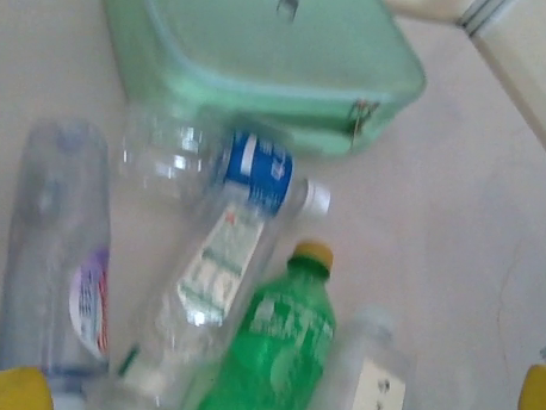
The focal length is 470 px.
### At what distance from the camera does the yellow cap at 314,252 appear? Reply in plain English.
Approximately 33.2 cm.

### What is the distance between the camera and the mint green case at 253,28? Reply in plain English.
Maybe 36.4 cm.

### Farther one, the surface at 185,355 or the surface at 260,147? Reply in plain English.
That's the surface at 260,147.

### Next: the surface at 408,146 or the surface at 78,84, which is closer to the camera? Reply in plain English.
Closer: the surface at 78,84

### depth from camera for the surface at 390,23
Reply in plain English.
Approximately 45.9 cm.

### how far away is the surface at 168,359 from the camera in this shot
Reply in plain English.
The camera is 24.6 cm from the surface at 168,359.

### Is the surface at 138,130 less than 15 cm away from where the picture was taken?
no

